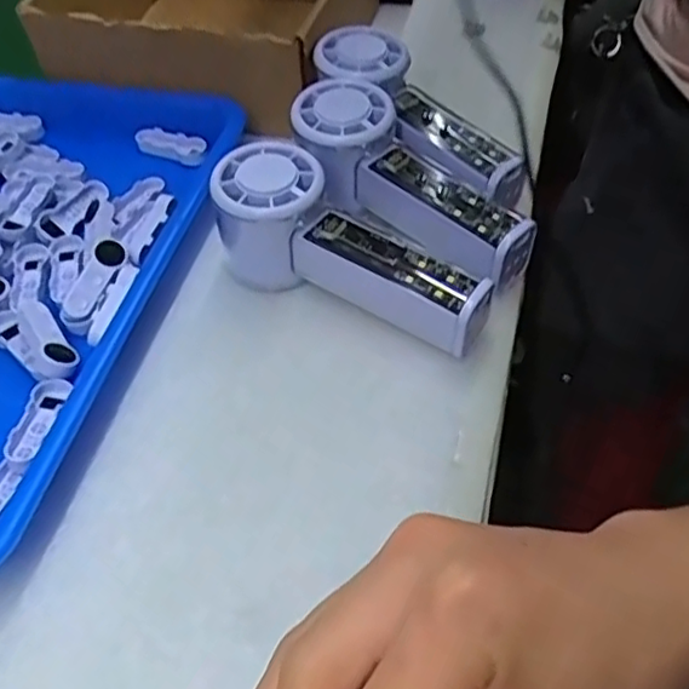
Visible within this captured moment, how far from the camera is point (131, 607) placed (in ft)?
0.97

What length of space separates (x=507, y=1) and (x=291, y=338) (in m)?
0.38

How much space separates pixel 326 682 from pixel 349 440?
141 millimetres

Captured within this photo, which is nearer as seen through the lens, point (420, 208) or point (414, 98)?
point (420, 208)

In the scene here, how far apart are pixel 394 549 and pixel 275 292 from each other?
213 millimetres

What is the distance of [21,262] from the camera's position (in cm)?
41.6

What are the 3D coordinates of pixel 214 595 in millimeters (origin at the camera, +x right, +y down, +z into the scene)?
(-52, 101, 298)

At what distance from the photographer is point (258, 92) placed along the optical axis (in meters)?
0.46

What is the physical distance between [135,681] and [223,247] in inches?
8.56

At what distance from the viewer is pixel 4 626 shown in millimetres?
294

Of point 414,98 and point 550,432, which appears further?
point 550,432

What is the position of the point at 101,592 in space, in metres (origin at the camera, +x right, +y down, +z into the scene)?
(-0.099, 0.101, 0.301)

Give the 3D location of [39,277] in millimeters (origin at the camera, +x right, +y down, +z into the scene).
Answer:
(-169, -37, 409)

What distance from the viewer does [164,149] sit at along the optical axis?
48.2 centimetres

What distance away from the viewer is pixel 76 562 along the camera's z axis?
311mm

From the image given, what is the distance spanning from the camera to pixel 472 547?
0.21 meters

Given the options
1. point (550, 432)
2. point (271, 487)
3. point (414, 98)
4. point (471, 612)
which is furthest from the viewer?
point (550, 432)

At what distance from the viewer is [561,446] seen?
2.104 ft

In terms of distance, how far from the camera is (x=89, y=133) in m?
0.51

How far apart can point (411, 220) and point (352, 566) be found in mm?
191

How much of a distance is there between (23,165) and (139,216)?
10.1cm

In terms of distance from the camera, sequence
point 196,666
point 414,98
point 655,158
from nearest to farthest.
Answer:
point 196,666 < point 414,98 < point 655,158

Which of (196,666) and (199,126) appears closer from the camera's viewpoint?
(196,666)
